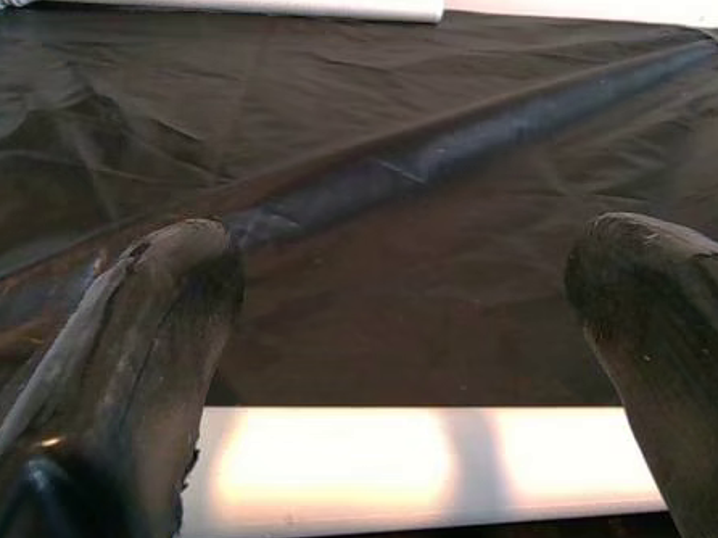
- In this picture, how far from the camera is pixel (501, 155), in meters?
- 0.367 meters
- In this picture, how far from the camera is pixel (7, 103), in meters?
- 0.360 meters
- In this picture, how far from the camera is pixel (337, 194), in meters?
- 0.316 meters
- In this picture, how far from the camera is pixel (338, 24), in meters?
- 0.517 meters
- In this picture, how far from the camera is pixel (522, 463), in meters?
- 0.166 meters
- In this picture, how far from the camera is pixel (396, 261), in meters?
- 0.280 meters
